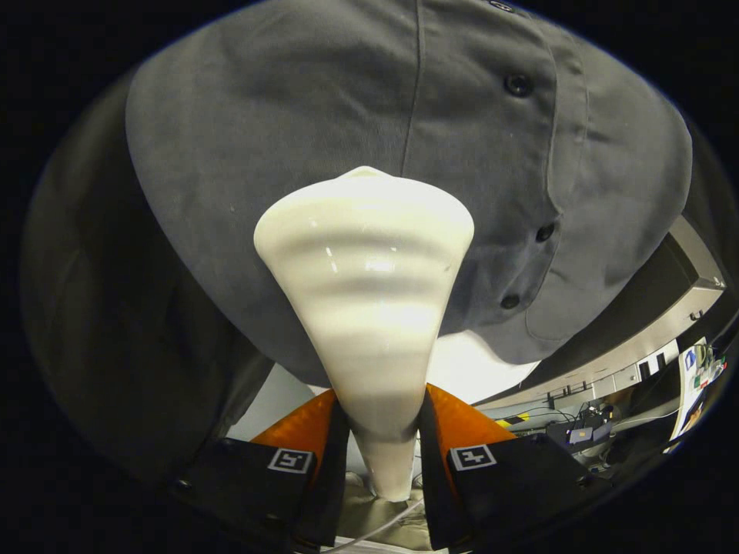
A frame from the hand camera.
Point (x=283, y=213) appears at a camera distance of 11.5 centimetres.
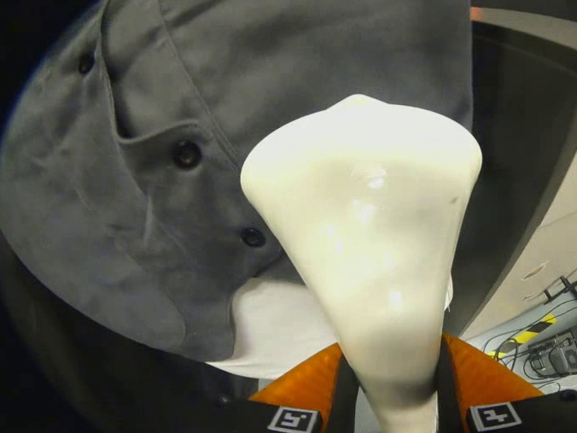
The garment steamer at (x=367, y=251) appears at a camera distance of 11.0 centimetres.
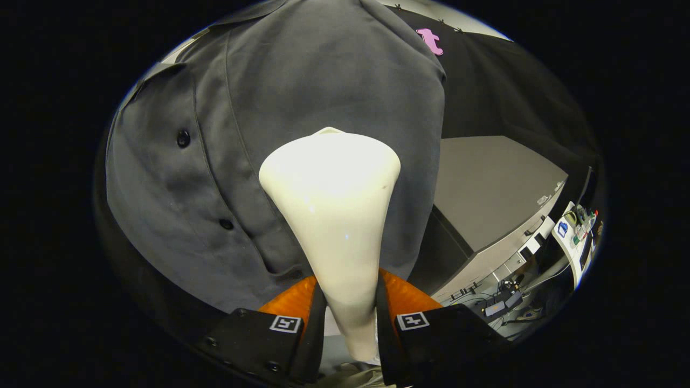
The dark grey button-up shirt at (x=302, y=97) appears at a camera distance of 10.6 centimetres.
